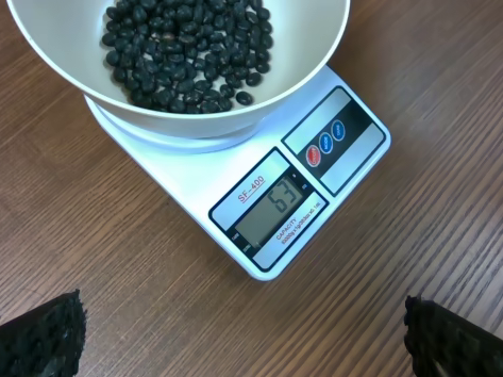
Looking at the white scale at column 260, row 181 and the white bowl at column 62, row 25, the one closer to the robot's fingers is the white scale.
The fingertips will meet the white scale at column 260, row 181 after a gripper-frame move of 0.005 m right, 0.024 m down and 0.144 m forward.
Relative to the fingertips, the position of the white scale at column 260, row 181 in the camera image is higher.
